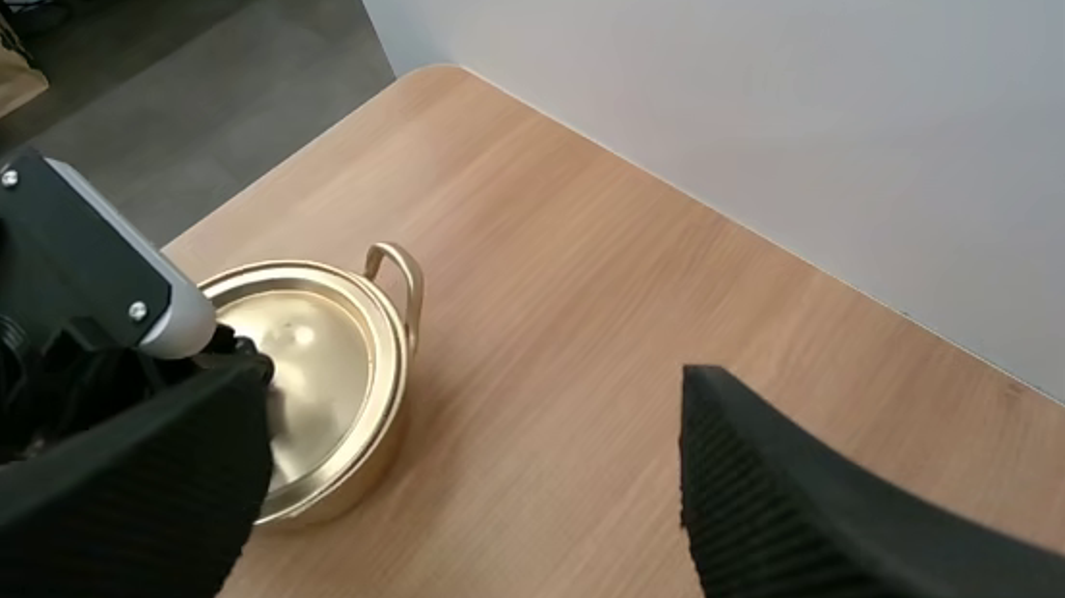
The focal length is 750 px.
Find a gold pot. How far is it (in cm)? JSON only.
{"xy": [330, 328], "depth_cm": 45.5}
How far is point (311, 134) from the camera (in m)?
1.897
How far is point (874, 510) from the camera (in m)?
0.072
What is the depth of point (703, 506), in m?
0.102
